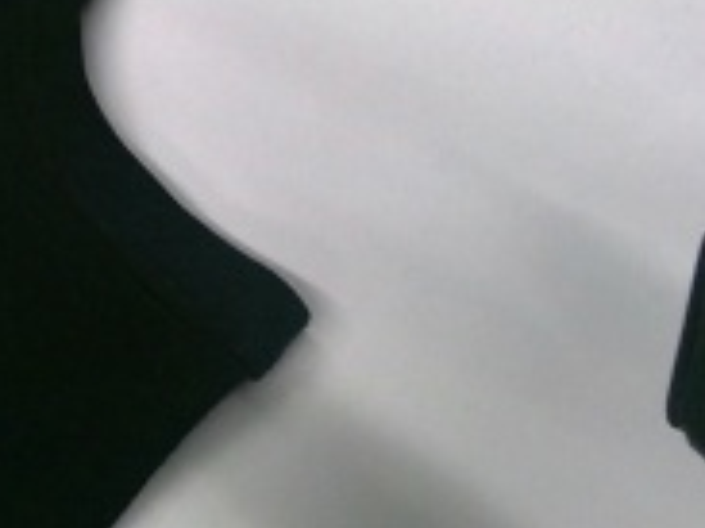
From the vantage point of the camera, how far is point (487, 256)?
17.0cm

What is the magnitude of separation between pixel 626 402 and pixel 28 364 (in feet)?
0.35

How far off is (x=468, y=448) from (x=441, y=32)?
0.09 metres

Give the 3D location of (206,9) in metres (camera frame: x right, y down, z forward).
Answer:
(-0.034, -0.060, 0.190)

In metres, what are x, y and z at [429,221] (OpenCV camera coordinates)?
(0.015, -0.009, 0.172)

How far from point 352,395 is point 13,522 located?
0.07 meters

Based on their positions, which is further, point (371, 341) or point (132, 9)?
point (132, 9)

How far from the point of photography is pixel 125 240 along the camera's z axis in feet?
0.54

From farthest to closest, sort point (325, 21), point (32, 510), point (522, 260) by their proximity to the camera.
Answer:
point (325, 21), point (522, 260), point (32, 510)

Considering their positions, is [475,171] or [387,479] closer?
[387,479]

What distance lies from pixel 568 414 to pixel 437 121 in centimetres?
6.3

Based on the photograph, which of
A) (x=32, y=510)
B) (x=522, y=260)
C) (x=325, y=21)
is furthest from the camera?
(x=325, y=21)

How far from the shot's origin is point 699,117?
7.27 inches

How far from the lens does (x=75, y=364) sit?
0.15 m

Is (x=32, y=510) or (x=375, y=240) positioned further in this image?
(x=375, y=240)

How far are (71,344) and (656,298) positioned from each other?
10.9cm

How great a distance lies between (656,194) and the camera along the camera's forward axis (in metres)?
0.18

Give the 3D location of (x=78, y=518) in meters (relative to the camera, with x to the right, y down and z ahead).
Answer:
(-0.048, 0.045, 0.146)

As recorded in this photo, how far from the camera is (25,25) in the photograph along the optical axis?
0.595ft

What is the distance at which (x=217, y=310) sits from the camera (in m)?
0.16

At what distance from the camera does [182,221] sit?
0.16 metres

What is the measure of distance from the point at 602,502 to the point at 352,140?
0.264 feet

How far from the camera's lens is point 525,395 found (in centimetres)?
16.0
